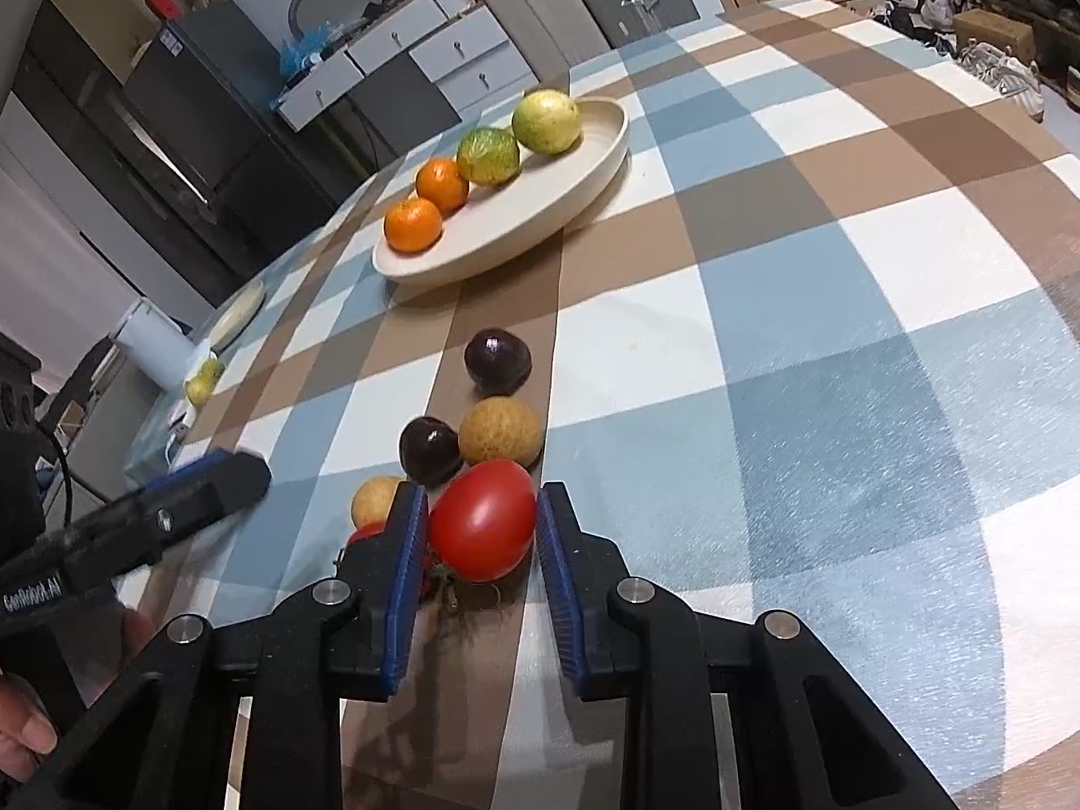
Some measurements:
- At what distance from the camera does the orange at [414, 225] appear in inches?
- Close to 13.0 inches.
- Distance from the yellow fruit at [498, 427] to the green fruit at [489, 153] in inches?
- About 9.3 inches.
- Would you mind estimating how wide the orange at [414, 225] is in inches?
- Close to 1.7 inches.
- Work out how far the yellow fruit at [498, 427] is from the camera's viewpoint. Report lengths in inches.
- Around 6.2 inches.
